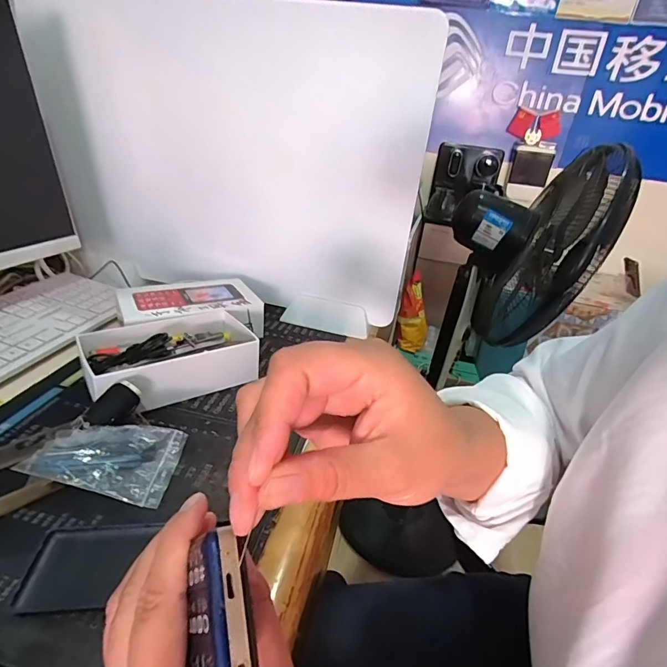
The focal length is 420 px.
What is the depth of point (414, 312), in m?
1.685
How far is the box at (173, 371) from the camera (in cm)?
47.7
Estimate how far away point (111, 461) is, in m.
0.332
